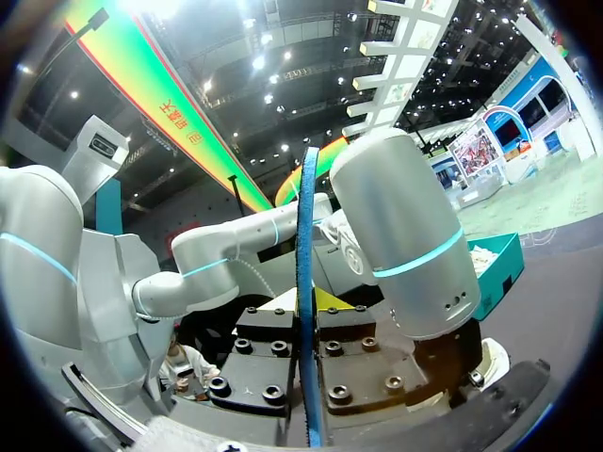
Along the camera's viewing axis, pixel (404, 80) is 5.1 m out.
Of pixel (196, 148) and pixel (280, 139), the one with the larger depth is pixel (280, 139).
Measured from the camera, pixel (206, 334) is 2.4 m away.
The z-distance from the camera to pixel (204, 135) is 4.7 m.
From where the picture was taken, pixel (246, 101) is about 5.1 m away.
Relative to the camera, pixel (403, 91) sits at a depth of 5.6 m.
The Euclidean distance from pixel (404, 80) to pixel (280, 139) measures 5.1 m.
